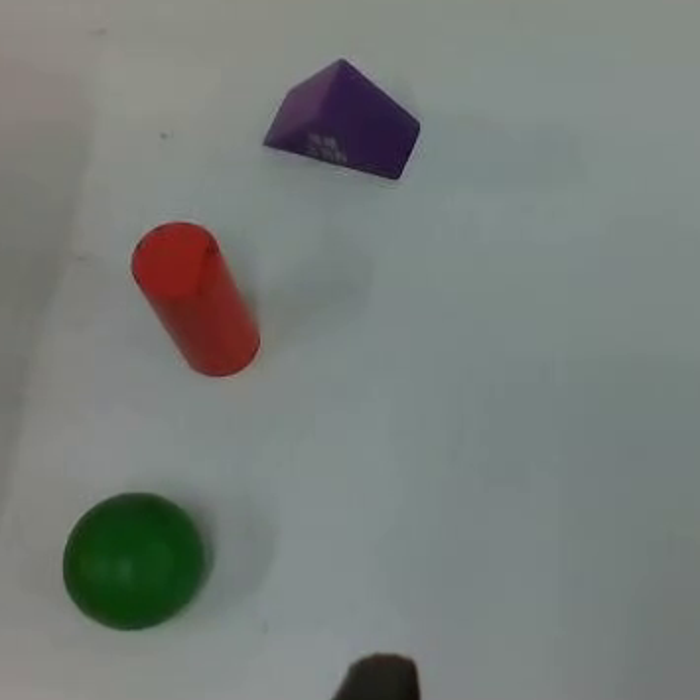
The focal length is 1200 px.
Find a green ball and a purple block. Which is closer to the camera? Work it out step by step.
Green ball: at (139, 559), depth ≈ 38.1 cm
Purple block: at (336, 117), depth ≈ 45.8 cm
Depths: 38.1 < 45.8
Answer: green ball
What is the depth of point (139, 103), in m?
0.502
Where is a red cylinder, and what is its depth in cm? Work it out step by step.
Position in the image: (182, 275)
Edge pixels: (161, 317), (233, 281)
Size in pixels = √((233 - 161)² + (317 - 281)²) = 80 px
True size ≈ 2.7 cm
Depth = focal length · true size / size in pixels = 1200 · 2.7 / 80 = 40.5 cm
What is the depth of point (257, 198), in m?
0.478
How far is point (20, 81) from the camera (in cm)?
51.1
